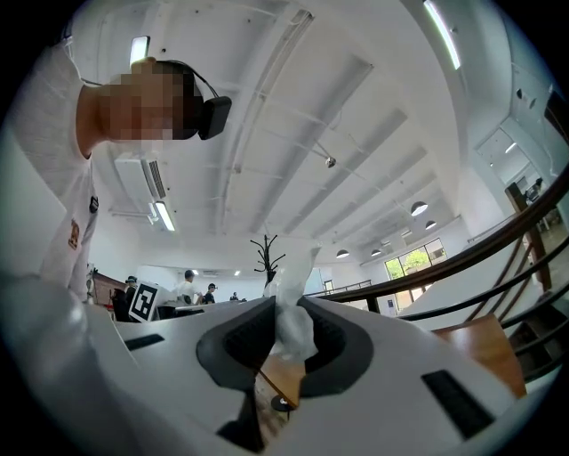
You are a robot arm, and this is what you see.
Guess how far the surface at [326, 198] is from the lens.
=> Close to 4516 millimeters.
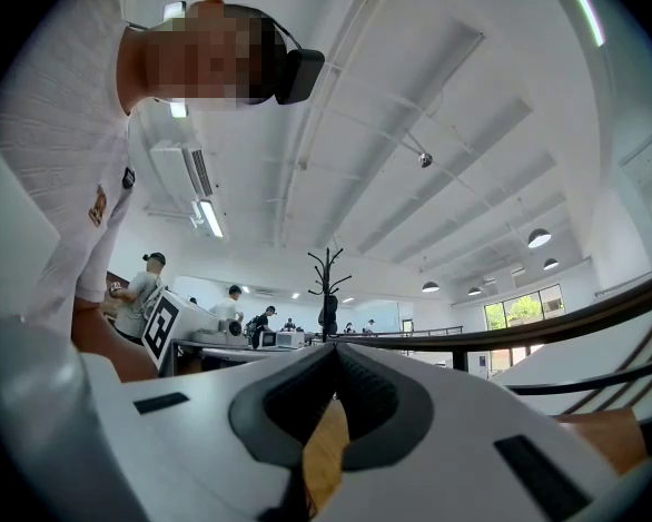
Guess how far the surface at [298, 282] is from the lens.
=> Close to 5630 millimeters.
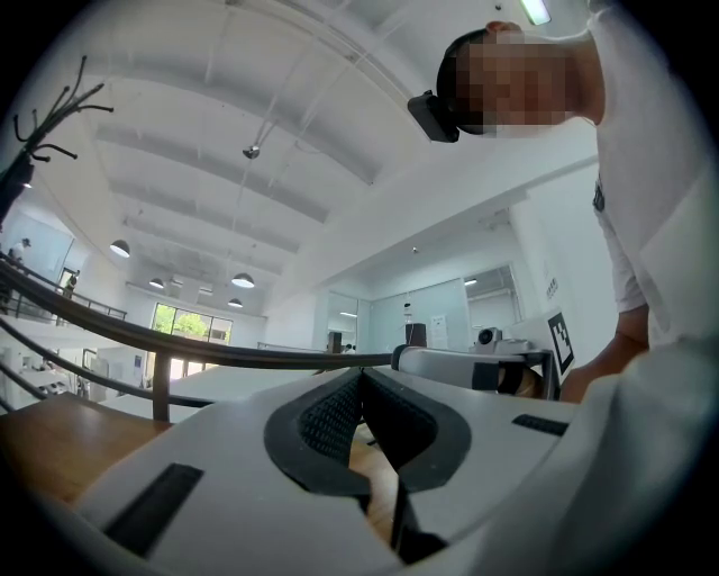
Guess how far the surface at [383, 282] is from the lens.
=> Close to 5145 millimeters.
